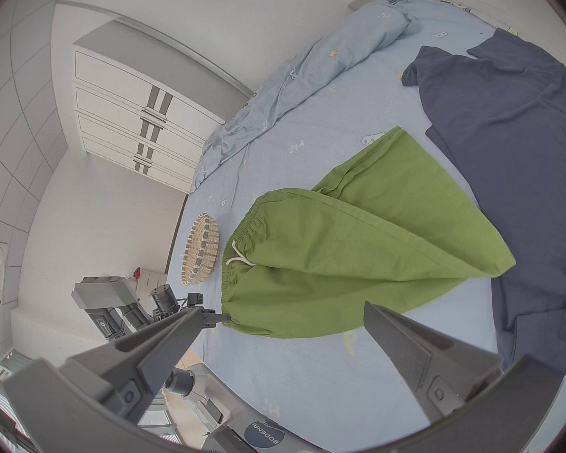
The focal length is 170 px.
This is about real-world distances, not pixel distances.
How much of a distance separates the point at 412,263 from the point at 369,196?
12.7 cm

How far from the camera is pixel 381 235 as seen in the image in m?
0.226

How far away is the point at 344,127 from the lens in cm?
36.1

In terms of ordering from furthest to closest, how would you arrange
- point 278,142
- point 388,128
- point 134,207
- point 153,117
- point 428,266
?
point 134,207 → point 153,117 → point 278,142 → point 388,128 → point 428,266

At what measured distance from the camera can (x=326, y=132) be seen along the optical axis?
1.307 ft

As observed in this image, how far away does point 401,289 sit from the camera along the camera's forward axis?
0.632 ft

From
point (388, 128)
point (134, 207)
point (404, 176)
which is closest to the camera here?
point (404, 176)

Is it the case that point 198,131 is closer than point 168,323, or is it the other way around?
point 168,323

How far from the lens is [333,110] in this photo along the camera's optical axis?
40.6 cm

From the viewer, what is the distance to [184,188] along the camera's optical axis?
7.272 ft

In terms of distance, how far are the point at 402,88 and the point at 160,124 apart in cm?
174.1

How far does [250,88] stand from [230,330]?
1.879 m

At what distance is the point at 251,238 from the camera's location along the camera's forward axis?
42.8 centimetres

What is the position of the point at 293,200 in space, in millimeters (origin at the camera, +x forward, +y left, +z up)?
(367, -22, 54)

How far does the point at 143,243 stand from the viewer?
2453 millimetres

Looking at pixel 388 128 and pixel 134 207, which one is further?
pixel 134 207

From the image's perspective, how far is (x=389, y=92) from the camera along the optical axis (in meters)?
0.291

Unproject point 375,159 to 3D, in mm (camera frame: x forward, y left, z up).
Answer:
(275, -163, 117)

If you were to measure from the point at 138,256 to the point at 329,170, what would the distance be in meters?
3.341

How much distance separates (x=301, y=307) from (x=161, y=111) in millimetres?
1690

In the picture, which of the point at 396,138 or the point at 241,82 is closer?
the point at 396,138

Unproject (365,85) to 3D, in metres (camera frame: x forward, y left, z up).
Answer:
(0.347, -0.215, 0.360)

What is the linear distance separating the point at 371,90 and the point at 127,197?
3.300 meters
